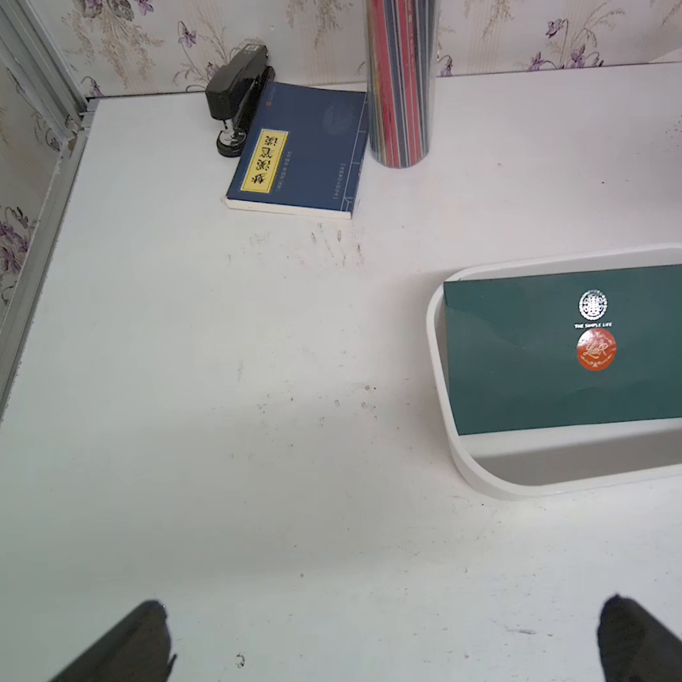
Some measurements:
which way do i move the gripper sideways to line up with the white storage box at (515, 465)?
A. right
B. left
A
Can you say whether moving the gripper left would take it away from the green envelope?
A. No
B. Yes
B
To head to the green envelope, should the white storage box at (515, 465) move down or up in the image?
A. down
B. up
B
